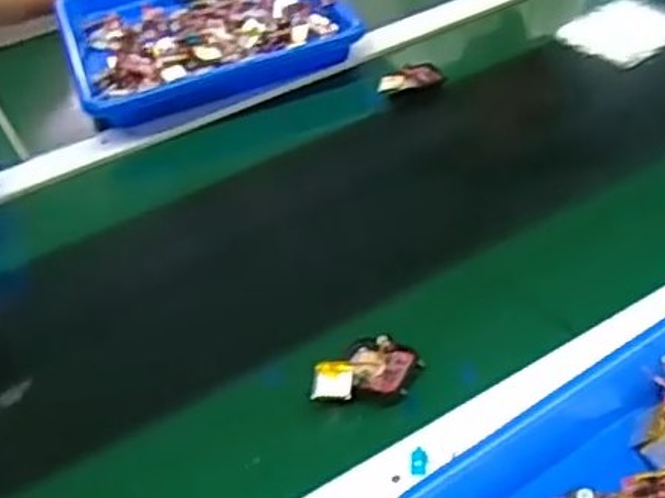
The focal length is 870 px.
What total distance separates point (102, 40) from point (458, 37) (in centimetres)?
60.6

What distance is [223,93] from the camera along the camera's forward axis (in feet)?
2.48

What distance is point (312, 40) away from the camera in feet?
2.58

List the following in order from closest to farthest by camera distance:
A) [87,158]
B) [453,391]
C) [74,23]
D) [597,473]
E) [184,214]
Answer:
[597,473] < [453,391] < [87,158] < [74,23] < [184,214]

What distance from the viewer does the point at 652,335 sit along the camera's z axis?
1.355 ft

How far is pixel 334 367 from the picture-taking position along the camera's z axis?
18.06 inches

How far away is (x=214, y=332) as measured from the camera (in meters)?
1.23

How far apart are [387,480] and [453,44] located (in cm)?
100.3

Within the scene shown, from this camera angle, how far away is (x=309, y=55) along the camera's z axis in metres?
0.76

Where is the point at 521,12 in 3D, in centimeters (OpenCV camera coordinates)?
(29.4, -36.8, 134.1)

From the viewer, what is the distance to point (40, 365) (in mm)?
1183

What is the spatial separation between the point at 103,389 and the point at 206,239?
0.26 meters

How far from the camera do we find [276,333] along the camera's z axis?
122.7cm

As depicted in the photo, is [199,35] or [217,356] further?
[217,356]

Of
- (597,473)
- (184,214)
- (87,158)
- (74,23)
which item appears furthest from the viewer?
(184,214)

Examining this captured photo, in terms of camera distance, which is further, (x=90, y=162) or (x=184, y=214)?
(x=184, y=214)

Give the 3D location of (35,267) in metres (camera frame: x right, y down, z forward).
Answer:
(-0.374, 0.024, 1.146)

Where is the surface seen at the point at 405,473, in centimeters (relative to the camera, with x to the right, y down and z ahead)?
(3.5, 10.7, 41.1)

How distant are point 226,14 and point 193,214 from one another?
371 millimetres

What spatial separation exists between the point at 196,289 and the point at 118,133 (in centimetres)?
50.5

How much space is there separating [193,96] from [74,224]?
0.470ft

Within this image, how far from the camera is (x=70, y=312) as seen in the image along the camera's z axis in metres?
1.18

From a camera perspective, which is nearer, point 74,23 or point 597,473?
point 597,473
